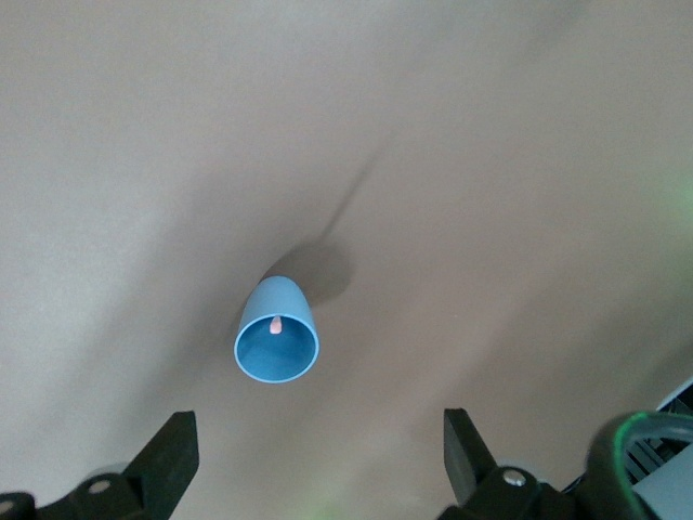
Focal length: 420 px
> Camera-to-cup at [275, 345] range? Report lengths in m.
0.448 m
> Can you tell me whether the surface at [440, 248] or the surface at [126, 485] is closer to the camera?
The surface at [126, 485]
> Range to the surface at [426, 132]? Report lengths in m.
0.430 m
